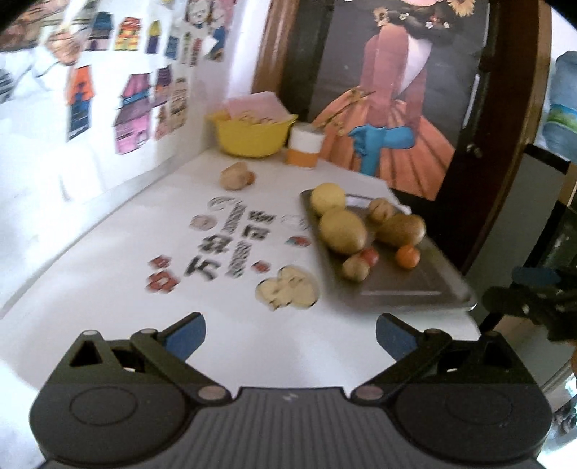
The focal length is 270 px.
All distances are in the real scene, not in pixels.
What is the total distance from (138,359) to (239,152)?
57.3 centimetres

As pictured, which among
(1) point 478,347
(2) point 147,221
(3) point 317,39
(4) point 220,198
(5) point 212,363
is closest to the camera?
(1) point 478,347

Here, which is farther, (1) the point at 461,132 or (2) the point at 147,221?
(1) the point at 461,132

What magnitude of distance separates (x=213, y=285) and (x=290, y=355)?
9.9 cm

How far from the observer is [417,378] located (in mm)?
65

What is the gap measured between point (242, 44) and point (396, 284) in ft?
2.362

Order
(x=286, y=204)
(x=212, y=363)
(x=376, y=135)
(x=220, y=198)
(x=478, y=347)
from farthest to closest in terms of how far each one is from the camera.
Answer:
(x=376, y=135) → (x=286, y=204) → (x=220, y=198) → (x=212, y=363) → (x=478, y=347)

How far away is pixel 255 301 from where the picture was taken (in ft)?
0.796

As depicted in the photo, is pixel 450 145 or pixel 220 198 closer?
pixel 220 198

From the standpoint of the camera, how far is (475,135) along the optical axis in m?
0.815

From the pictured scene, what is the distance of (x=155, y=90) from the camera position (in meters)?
0.298

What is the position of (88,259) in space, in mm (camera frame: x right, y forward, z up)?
(-214, 224, -10)

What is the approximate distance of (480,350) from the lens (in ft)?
0.229

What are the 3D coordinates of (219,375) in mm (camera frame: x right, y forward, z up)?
(-51, 171, -89)

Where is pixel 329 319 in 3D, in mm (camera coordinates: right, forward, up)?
(36, 242, -64)

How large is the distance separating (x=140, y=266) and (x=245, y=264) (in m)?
0.113

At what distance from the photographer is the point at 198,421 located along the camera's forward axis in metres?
0.047

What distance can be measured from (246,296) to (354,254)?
6.10 inches

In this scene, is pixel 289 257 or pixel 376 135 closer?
pixel 289 257

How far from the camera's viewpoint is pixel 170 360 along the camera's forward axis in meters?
0.076

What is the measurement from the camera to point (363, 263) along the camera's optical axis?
29.1 centimetres

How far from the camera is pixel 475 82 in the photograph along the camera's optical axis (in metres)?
0.698

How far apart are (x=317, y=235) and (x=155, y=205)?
0.235m
